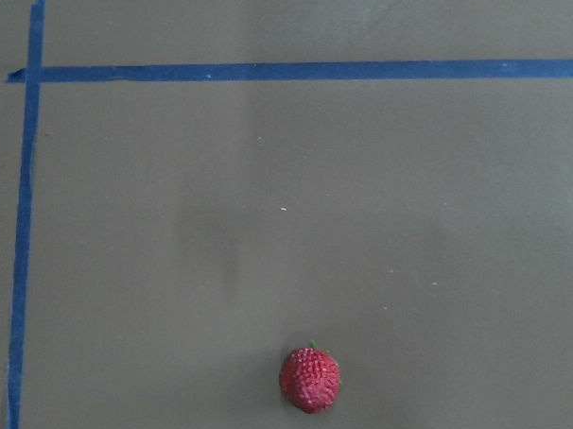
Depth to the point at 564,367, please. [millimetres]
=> roughly 227 mm
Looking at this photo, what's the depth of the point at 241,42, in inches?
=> roughly 10.0 in
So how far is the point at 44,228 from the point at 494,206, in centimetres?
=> roughly 26.0 cm
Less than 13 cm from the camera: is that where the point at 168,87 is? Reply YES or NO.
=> NO
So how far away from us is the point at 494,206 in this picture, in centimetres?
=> roughly 23.4 cm
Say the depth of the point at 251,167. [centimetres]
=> roughly 25.1 cm
